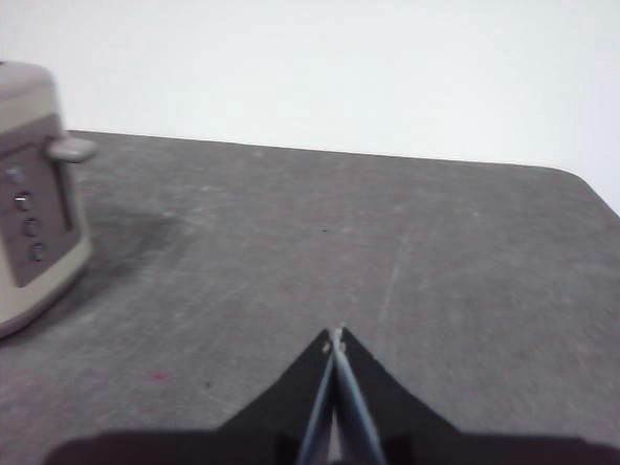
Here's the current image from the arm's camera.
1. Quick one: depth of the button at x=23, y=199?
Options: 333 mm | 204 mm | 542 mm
333 mm
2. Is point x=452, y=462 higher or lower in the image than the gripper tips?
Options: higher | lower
lower
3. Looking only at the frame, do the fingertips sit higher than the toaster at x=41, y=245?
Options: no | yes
no
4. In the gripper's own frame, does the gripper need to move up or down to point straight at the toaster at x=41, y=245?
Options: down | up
down
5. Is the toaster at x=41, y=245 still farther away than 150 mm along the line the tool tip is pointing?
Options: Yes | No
Yes
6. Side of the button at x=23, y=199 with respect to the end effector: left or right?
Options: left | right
left
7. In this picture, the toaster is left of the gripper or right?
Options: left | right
left
